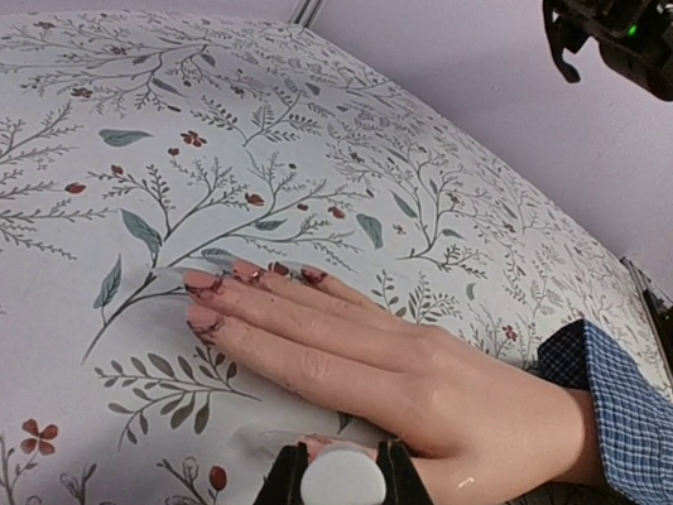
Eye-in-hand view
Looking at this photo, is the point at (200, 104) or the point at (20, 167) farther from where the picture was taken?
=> I think the point at (200, 104).
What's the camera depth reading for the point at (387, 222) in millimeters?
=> I'd say 289 millimeters.
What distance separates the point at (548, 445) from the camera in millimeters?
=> 148 millimeters.
